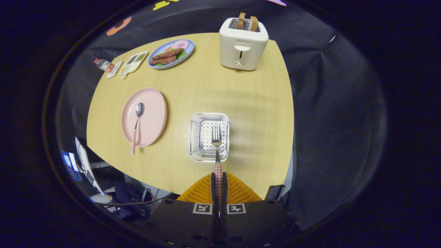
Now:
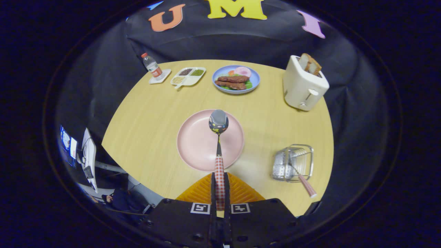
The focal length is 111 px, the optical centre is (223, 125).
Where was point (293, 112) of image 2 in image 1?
[231, 73]
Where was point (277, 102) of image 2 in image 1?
[212, 66]
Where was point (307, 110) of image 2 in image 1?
[251, 69]
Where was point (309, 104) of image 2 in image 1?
[247, 62]
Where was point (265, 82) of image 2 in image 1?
[202, 48]
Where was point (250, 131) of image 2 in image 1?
[176, 102]
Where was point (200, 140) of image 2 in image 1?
[137, 119]
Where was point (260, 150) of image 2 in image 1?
[185, 120]
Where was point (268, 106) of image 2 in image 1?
[199, 72]
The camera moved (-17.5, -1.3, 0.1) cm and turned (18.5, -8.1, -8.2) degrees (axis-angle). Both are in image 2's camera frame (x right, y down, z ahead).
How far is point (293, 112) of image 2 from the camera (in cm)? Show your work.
Same point in image 1: (231, 73)
Lens distortion: too large to triangulate
Estimated depth ≈ 36.2 cm
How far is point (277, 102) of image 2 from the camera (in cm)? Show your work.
Same point in image 1: (212, 66)
Lens distortion: too large to triangulate
Estimated depth ≈ 38.9 cm
